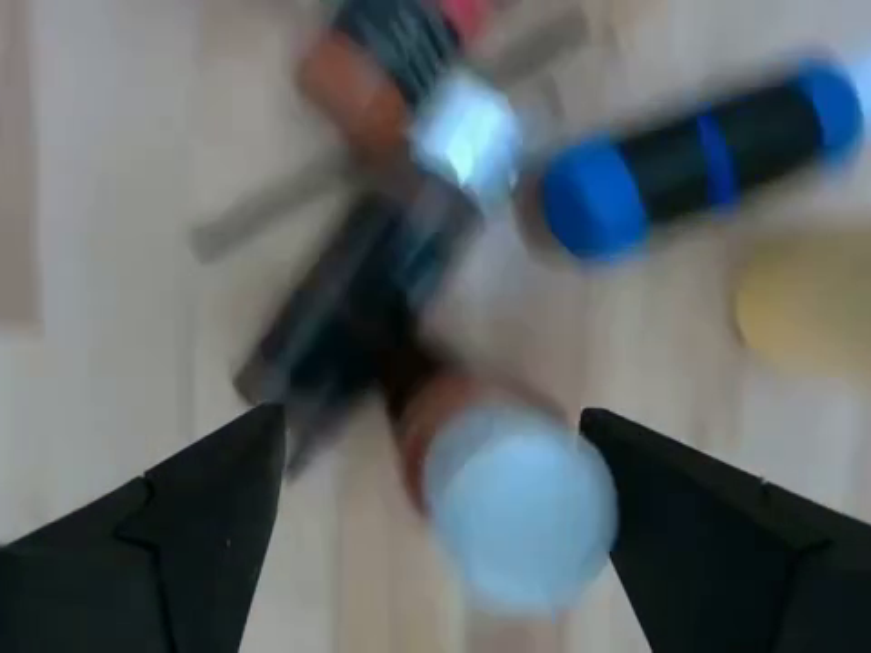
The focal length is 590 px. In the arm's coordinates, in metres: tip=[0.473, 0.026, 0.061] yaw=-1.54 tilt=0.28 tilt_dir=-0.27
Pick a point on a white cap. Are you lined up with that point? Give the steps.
White cap: at (519, 490)
Spot straight below the gripper: (434, 428)
Error right in the picture ≈ 0.007 m
Error up in the picture ≈ -0.001 m
Picture right, in the arm's axes = (cos(yaw), sin(yaw)) = (cos(-1.54), sin(-1.54)) = (0.031, -1.000)
Picture up, in the arm's axes = (-sin(yaw), cos(yaw)) = (1.000, 0.031)
Move = error right × picture right + error up × picture up = 0.007 × (0.031, -1.000) + (-0.001) × (1.000, 0.031) = (-0.001, -0.007) m
New position = tip + move = (0.473, 0.026) + (-0.001, -0.007) = (0.472, 0.019) m
Length of the move = √((-0.001)² + (-0.007)²) = 0.007 m
Lined up (within 0.02 m)? 0.007 < 0.02, so yes
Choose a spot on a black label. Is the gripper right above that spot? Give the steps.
Black label: at (403, 29)
Spot straight below the gripper: (434, 428)
Error right in the picture ≈ -0.001 m
Error up in the picture ≈ 0.085 m
Picture right, in the arm's axes = (cos(yaw), sin(yaw)) = (cos(-1.54), sin(-1.54)) = (0.031, -1.000)
Picture up, in the arm's axes = (-sin(yaw), cos(yaw)) = (1.000, 0.031)
Move = error right × picture right + error up × picture up = -0.001 × (0.031, -1.000) + 0.085 × (1.000, 0.031) = (0.085, 0.004) m
New position = tip + move = (0.473, 0.026) + (0.085, 0.004) = (0.558, 0.030) m
Length of the move = √(0.085² + 0.004²) = 0.085 m
Lined up (within 0.02 m)? 0.085 ≥ 0.02, so no
